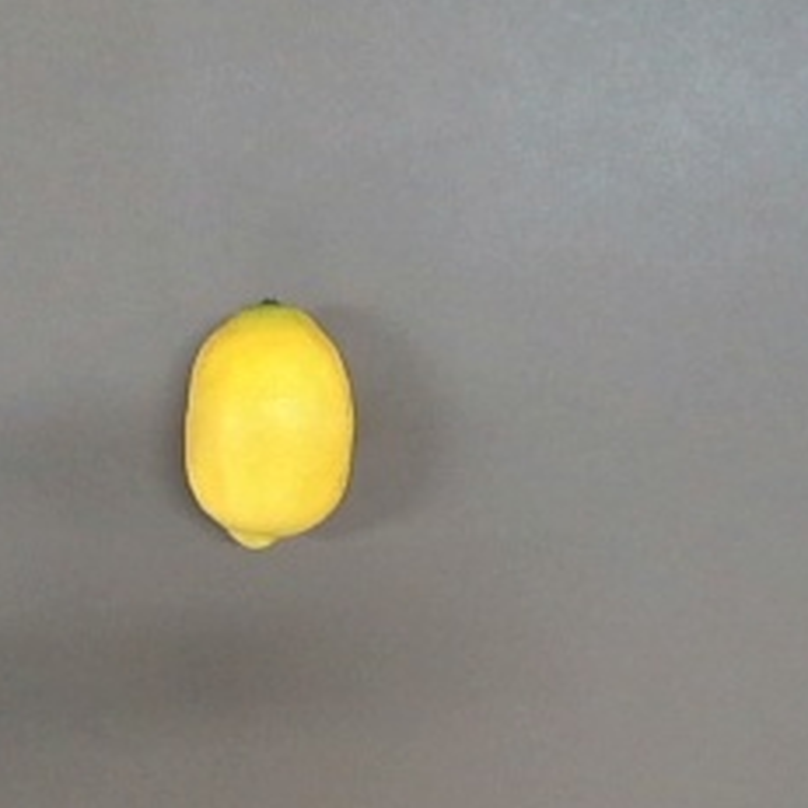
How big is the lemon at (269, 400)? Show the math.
Actual size ≈ 8.8 cm
Opposite edges: (269, 302), (269, 543)
Size in the image = 543 - 302 = 241 px
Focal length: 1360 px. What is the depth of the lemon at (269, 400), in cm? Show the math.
Distance from the camera = focal length × actual size / size in the image = 1360 × 8.8 / 241 = 49.7 cm
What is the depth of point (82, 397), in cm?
53.6
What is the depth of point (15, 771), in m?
0.567
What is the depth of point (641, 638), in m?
0.550
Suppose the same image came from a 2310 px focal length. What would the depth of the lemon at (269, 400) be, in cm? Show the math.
Distance from the camera = focal length × actual size / size in the image = 2310 × 8.8 / 241 = 84.3 cm
